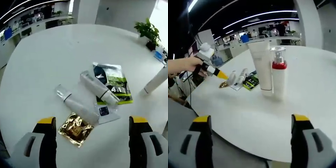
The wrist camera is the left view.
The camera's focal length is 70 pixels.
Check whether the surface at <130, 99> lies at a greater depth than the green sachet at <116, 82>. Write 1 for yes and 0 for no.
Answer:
0
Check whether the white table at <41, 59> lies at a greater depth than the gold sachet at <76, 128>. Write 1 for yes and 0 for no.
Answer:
1
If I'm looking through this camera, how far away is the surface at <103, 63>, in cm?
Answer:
Approx. 27.5cm.
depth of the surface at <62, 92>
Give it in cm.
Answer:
Approx. 17.0cm.
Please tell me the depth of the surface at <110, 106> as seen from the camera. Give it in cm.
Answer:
Approx. 18.3cm.
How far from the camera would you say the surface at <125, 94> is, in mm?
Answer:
Approx. 206mm.
